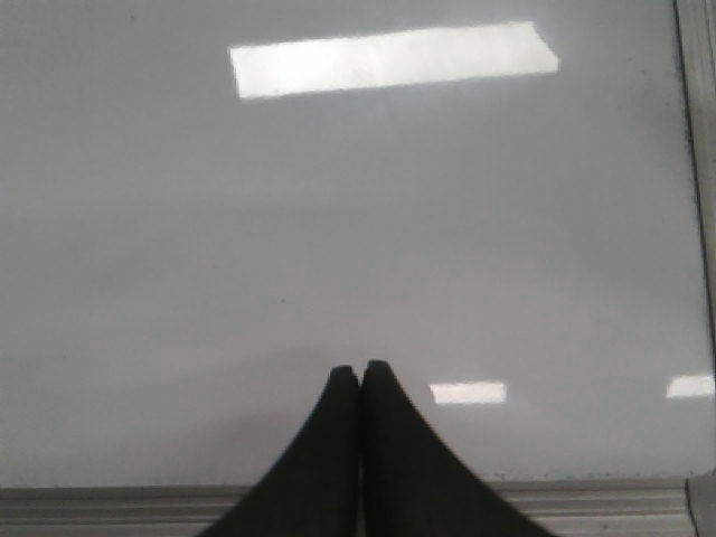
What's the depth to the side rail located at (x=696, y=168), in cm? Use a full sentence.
The estimated depth of the side rail located at (x=696, y=168) from the camera is 17.0 cm.
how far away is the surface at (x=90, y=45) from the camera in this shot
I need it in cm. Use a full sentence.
The distance between the lens and the surface at (x=90, y=45) is 17.4 cm.
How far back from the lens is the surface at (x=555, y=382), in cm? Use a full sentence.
The surface at (x=555, y=382) sits 16.0 cm from the camera.
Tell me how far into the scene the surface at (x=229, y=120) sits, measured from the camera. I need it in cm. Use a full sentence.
The camera's distance to the surface at (x=229, y=120) comes out to 17.2 cm.
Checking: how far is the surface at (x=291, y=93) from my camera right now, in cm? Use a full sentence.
The surface at (x=291, y=93) appears at a camera distance of 17.3 cm.
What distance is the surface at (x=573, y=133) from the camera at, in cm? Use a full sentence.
From the viewpoint of this photo, the surface at (x=573, y=133) is 17.0 cm away.
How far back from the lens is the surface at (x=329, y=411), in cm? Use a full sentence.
Along the camera's viewing axis, the surface at (x=329, y=411) is 9.3 cm out.
